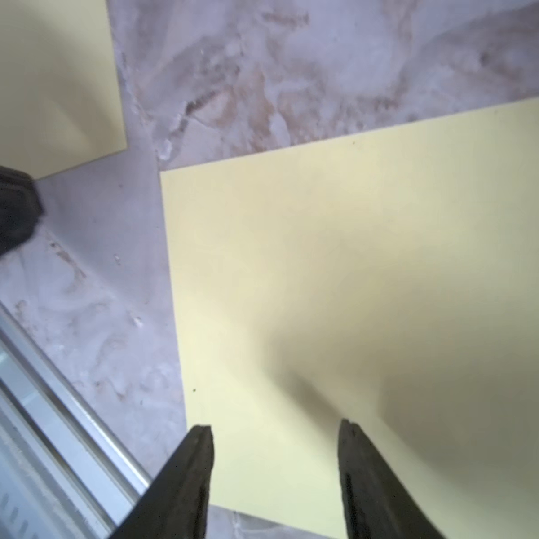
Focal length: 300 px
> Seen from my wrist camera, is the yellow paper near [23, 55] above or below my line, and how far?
11.1 cm up.
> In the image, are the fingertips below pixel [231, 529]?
No.
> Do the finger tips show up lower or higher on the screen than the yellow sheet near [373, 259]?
Lower.
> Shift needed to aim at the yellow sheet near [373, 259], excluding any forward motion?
3.3 cm right, 4.3 cm up.
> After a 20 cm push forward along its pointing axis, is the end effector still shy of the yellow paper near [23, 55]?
No.
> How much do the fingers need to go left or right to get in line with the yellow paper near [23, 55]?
13.6 cm left.
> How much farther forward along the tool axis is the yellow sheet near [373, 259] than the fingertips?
3.4 cm.
